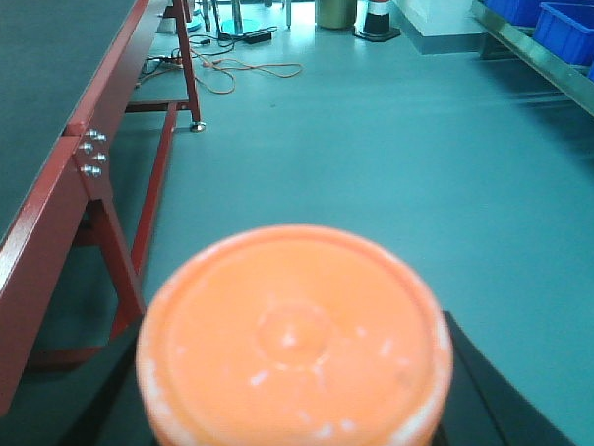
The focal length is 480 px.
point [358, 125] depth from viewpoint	2231 mm
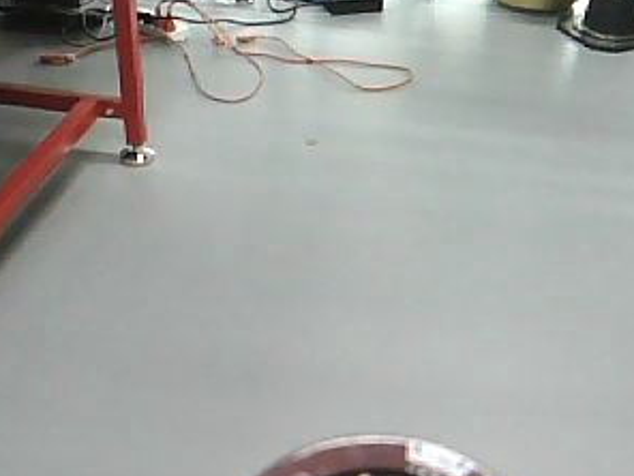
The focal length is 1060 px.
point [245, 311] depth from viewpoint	1925 mm
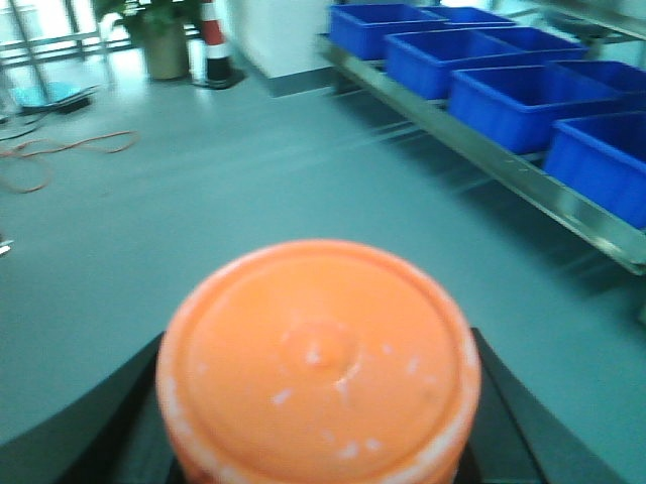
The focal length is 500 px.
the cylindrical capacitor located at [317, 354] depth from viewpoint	102 mm
